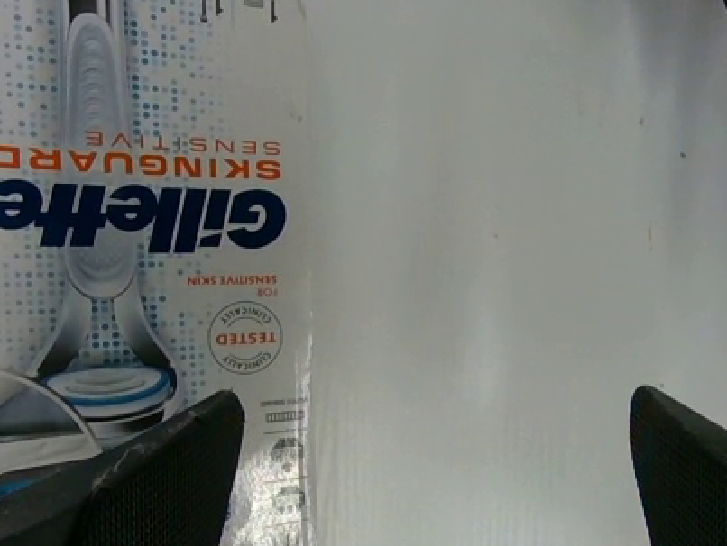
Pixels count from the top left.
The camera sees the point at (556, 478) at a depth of 29.5cm.
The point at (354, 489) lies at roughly 26.2cm from the camera.
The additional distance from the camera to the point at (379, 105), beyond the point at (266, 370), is 4.0cm.
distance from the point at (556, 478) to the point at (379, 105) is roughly 17.2cm
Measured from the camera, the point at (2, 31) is 20.7cm away.
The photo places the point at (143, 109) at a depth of 22.0cm.
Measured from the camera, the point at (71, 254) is 21.2cm away.
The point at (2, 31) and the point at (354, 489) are 18.3cm apart.
